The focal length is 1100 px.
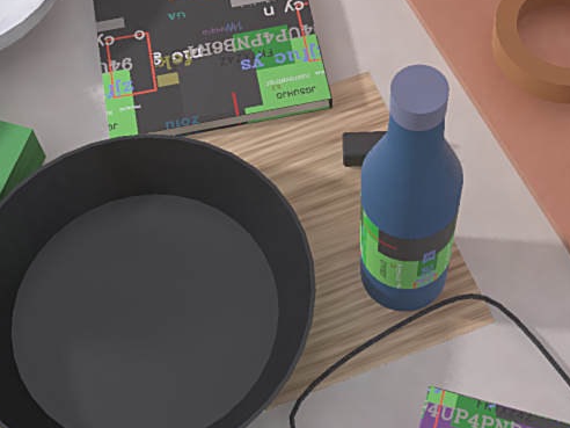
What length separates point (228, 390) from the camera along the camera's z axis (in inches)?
28.78

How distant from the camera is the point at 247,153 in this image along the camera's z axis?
0.817 metres

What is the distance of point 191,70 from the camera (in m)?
0.836

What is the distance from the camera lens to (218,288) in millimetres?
765

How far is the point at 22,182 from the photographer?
2.509 feet

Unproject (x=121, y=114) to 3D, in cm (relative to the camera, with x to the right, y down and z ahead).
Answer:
(-12.3, -7.5, 82.2)

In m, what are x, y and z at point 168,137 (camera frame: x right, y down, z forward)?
(-0.082, -0.054, 0.774)

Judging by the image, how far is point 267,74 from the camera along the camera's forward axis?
0.830 meters

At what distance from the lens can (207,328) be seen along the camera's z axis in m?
0.751

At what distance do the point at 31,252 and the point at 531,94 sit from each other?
38.3 centimetres

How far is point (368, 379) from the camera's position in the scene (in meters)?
0.733

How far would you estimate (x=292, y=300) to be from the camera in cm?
73.8

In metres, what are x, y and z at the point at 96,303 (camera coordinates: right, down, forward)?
(-0.131, 0.062, 0.765)
